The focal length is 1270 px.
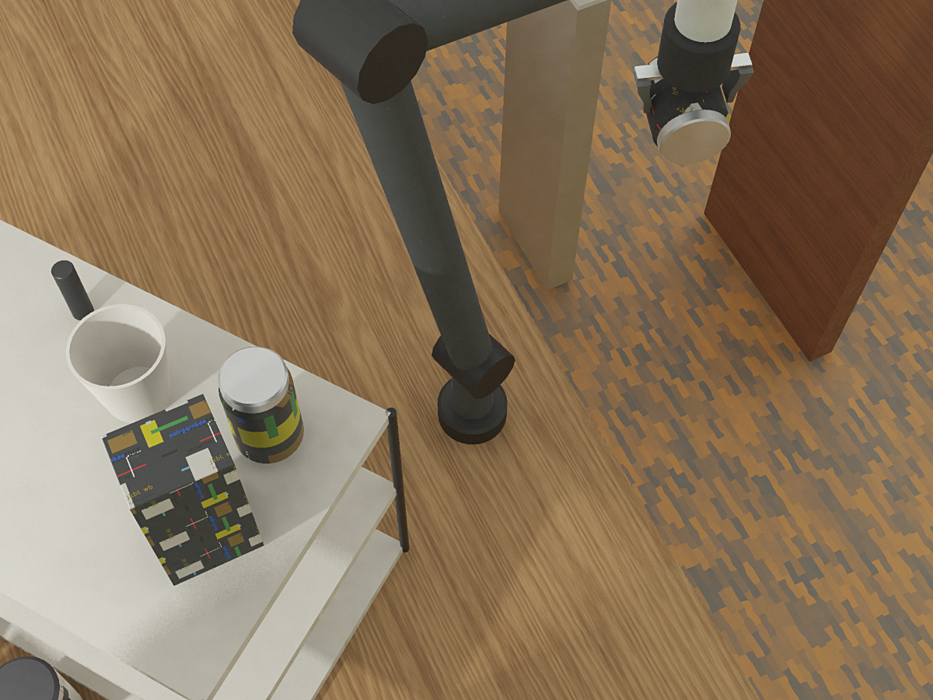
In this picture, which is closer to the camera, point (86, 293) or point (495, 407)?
point (86, 293)

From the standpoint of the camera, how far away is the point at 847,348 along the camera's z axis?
8.450ft

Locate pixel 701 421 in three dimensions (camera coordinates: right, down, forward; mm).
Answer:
(461, 141, 2491)

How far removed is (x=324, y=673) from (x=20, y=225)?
2.406 feet

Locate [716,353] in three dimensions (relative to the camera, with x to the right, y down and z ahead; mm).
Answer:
(505, 7, 2568)

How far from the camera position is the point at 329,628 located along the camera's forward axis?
1.38m

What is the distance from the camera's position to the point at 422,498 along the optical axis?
1471 mm

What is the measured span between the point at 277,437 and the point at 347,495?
0.721 feet

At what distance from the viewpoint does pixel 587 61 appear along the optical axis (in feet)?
6.77

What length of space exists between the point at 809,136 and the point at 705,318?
0.50m

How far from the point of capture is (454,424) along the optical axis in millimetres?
1479

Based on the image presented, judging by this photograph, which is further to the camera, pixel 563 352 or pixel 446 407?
pixel 563 352

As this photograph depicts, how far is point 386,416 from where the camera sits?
1146mm

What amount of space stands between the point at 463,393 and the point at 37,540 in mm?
514

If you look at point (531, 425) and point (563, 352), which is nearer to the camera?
point (531, 425)

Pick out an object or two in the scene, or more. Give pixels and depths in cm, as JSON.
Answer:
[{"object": "cup", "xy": [121, 360], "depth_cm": 115.2}, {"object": "cylinder", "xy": [71, 289], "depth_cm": 114.9}]

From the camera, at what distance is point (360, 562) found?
1417mm

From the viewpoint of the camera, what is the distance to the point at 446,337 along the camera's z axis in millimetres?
1303
